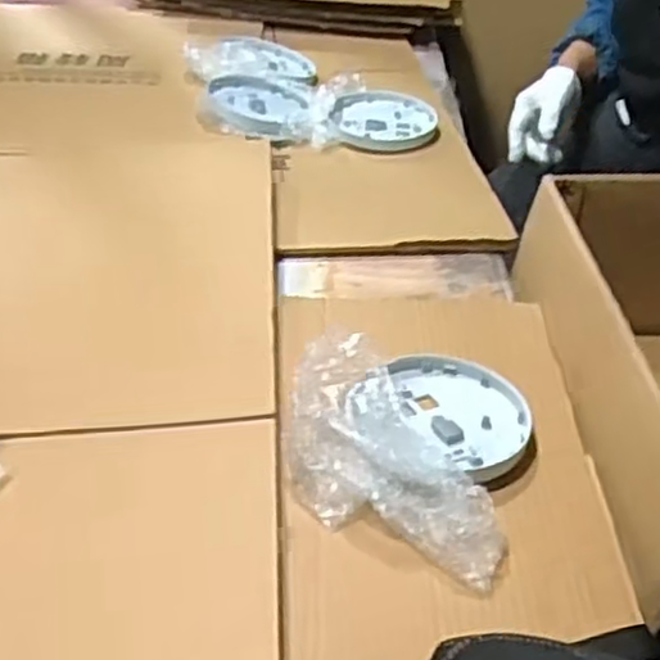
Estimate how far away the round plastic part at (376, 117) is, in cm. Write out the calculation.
Endpoints: (327, 121), (439, 121)
True span ≈ 14.1 cm
Span in pixels = 439 - 327 = 112 px
Focal length ≈ 910 px
Distance from the camera = focal length · true span / span in pixels = 910 · 14.1 / 112 = 114.6 cm
